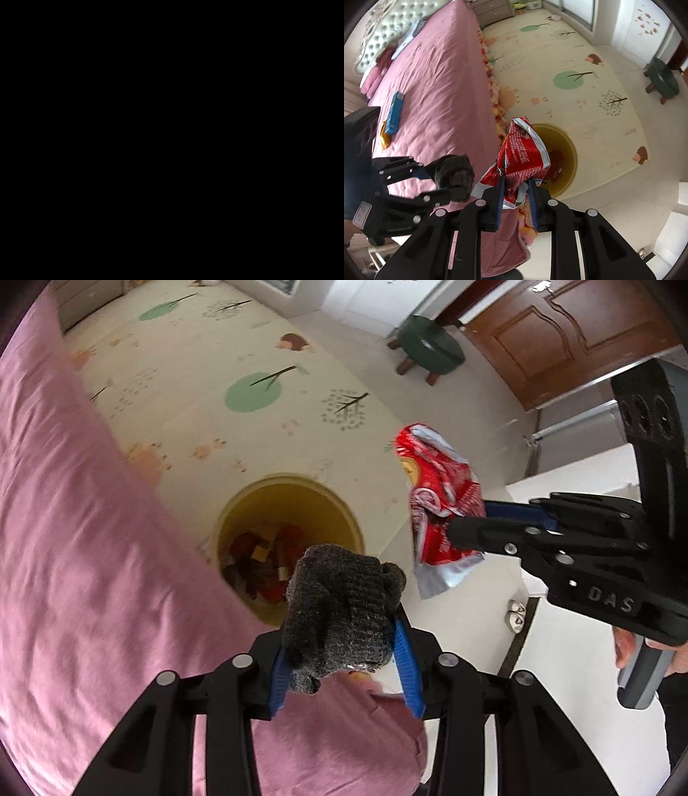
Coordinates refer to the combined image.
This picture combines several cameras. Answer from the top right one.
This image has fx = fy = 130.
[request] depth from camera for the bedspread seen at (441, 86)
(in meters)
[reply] Estimated at 0.317 meters.
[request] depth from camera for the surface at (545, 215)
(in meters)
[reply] Estimated at 0.070 meters.
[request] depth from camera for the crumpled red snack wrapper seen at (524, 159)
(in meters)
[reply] Estimated at 0.113 meters.
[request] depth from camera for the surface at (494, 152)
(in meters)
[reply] Estimated at 0.419 meters.
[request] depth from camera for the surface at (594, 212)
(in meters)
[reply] Estimated at 0.062 meters.
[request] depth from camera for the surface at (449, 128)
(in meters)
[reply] Estimated at 0.283 meters.
